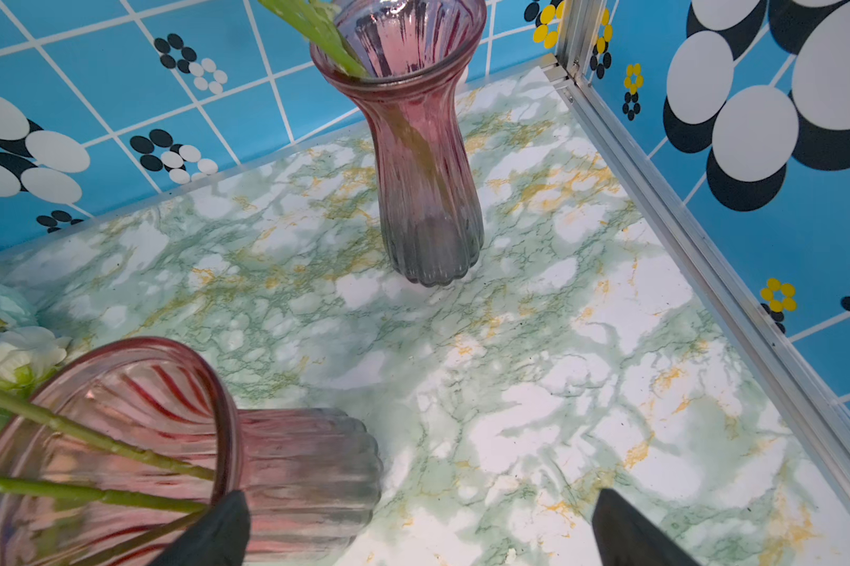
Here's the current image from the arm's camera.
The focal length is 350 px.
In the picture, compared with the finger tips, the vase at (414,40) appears higher.
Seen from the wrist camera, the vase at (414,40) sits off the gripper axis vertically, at 5.1 inches up.
